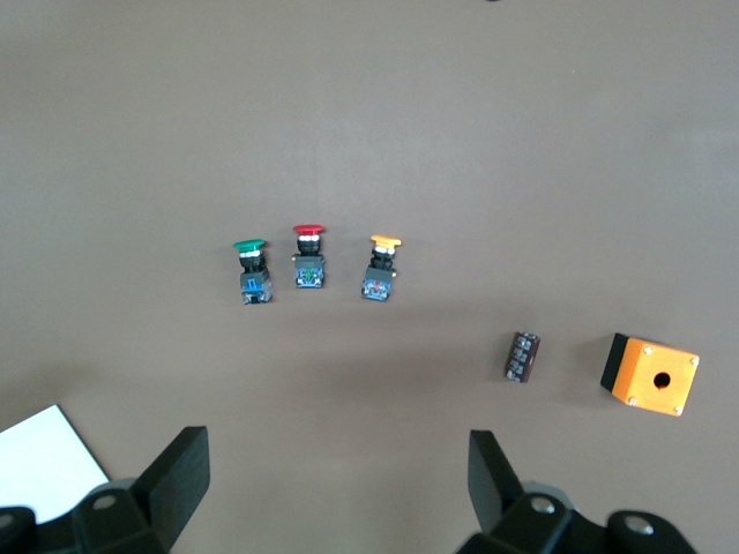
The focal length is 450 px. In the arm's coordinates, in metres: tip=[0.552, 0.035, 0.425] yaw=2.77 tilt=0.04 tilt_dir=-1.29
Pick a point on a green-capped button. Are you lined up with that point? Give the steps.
Green-capped button: pixel (251, 267)
Where the gripper would land: (368, 298)
Error right in the image: about -0.145 m
Error up in the image: about 0.041 m
Image right, in the arm's axes = (cos(yaw), sin(yaw)) = (cos(2.77), sin(2.77)) = (-0.932, 0.363)
Image up, in the arm's axes = (-sin(yaw), cos(yaw)) = (-0.363, -0.932)
Move = error right * image right + error up * image up = -0.145 * (-0.932, 0.363) + 0.041 * (-0.363, -0.932) = (0.120, -0.091) m
Goal = tip + move = (0.552, 0.035) + (0.120, -0.091) = (0.672, -0.056) m
Length of the move = sqrt(0.120^2 + (-0.091)^2) = 0.151 m
Lined up (within 0.02 m)? 0.151 >= 0.02, so no
